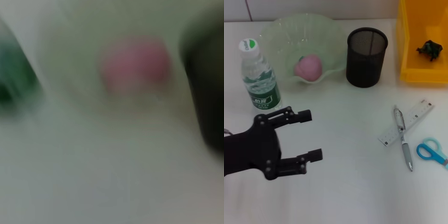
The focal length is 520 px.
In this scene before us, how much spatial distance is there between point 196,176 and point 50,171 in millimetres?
129

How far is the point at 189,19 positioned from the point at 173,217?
23.1 cm

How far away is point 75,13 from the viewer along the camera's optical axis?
0.587 meters

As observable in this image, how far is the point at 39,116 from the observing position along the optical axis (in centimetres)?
51.8

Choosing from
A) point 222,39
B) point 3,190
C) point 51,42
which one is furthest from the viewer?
point 51,42

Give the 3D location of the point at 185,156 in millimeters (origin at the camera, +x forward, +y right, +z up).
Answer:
(435, 61, -37)

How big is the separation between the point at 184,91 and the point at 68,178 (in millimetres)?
133

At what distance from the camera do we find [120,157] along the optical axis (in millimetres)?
452

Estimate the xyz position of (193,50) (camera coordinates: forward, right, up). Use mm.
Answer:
(382, 58, 44)

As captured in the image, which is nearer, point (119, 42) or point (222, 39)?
point (222, 39)

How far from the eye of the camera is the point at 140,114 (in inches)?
19.01

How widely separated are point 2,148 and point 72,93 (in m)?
0.091

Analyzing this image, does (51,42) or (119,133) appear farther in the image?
(51,42)

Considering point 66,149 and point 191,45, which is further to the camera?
point 66,149

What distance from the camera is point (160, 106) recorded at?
48.2 cm

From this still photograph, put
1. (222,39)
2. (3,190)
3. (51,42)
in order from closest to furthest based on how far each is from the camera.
(222,39) → (3,190) → (51,42)

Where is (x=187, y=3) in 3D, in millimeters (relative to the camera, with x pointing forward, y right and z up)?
(558, 78, 112)

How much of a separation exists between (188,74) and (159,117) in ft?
0.328

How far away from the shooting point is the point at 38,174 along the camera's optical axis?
46.5 centimetres

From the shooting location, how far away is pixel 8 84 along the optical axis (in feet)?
1.546

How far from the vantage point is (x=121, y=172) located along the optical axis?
442 millimetres

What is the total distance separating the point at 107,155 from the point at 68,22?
19.0cm

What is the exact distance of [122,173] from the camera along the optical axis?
0.441 metres
